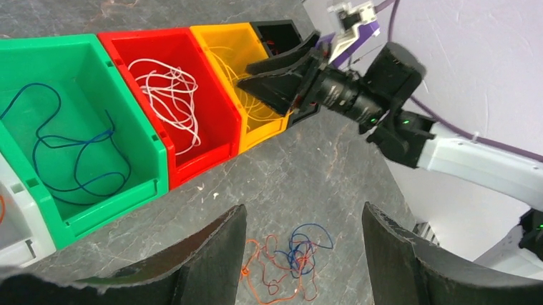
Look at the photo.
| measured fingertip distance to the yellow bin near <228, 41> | 43cm |
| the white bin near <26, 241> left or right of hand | left |
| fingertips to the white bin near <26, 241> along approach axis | 4cm |
